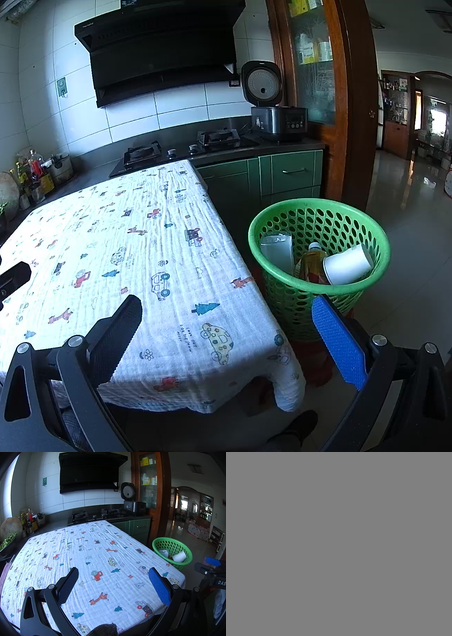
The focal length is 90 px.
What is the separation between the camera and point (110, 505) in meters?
1.353

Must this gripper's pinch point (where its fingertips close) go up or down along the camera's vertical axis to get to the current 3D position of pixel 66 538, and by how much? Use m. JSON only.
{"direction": "up", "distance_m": 0.064}

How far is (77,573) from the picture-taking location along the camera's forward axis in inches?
4.01

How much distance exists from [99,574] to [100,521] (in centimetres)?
62.1

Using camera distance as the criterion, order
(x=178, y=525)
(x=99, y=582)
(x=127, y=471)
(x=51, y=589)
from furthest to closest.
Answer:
(x=178, y=525), (x=127, y=471), (x=99, y=582), (x=51, y=589)

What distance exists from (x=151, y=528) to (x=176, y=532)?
2.193 m

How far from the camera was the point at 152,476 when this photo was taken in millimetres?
932

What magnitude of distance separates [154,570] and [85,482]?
1.325m

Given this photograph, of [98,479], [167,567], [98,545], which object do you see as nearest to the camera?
[167,567]

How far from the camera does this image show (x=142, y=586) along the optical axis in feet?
0.710

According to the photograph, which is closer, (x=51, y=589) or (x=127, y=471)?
(x=51, y=589)

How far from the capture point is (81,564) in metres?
0.296

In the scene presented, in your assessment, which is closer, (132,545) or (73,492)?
(132,545)

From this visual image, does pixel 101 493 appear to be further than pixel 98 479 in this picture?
Yes

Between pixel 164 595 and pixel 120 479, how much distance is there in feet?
5.267

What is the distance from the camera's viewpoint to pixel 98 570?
0.909ft

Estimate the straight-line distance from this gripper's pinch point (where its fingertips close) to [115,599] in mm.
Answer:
120

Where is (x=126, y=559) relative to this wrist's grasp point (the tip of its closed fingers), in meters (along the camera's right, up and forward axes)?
(0.049, -0.026, 0.196)

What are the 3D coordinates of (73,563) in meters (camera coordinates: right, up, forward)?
(-0.151, -0.076, 0.301)

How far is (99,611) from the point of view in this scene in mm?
156

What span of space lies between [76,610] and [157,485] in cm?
141.1

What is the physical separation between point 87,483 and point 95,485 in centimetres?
12.0

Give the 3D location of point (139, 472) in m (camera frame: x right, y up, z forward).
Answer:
(0.437, 1.203, 1.082)

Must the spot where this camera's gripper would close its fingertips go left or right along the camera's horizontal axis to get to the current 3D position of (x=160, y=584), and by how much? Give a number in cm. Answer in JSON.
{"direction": "right", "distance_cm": 4.9}

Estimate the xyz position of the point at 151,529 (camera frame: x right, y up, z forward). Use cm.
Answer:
(58.7, 21.1, 125.1)

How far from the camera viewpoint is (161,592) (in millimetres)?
69

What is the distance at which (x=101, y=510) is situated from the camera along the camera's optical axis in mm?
1198
